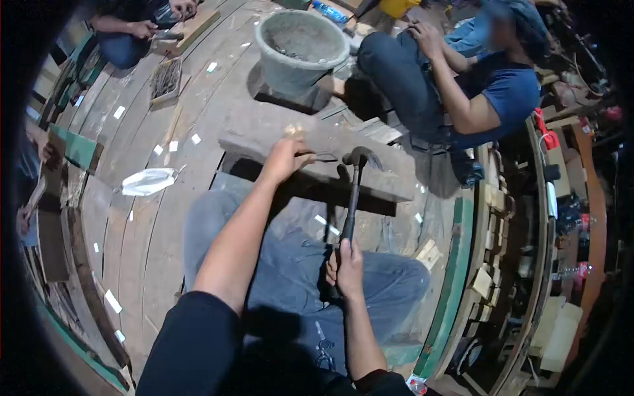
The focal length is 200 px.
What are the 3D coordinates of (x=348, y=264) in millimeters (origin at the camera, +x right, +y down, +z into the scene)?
(46, 135, 372)

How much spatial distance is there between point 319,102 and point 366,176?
0.331 m

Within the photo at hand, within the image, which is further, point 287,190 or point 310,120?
point 287,190

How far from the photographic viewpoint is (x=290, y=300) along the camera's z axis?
0.384m

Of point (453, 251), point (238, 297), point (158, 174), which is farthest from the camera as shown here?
point (453, 251)

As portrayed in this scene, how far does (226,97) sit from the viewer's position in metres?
0.559

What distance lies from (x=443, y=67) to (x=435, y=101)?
0.146 metres

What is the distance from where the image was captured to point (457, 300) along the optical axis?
0.720 metres

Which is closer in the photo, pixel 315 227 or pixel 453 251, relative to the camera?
pixel 315 227

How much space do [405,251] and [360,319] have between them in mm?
447

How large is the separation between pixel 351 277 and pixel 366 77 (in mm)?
735

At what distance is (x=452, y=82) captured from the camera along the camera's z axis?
1.496ft

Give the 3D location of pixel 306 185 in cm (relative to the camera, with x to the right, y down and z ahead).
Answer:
(-5.2, -2.5, 58.5)

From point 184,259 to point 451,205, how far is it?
1.063m

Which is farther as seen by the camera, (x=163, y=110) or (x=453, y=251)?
(x=453, y=251)

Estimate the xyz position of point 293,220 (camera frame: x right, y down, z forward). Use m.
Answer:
(-0.088, 0.076, 0.584)

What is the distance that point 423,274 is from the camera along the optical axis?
1.422 feet

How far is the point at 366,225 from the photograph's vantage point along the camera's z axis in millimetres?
671

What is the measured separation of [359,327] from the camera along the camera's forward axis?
1.113 ft

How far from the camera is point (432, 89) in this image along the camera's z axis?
1.825 ft

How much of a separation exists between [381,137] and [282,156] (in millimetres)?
408

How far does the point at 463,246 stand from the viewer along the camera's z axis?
30.69 inches

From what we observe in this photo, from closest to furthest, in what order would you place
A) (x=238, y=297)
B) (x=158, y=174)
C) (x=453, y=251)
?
(x=238, y=297) < (x=158, y=174) < (x=453, y=251)
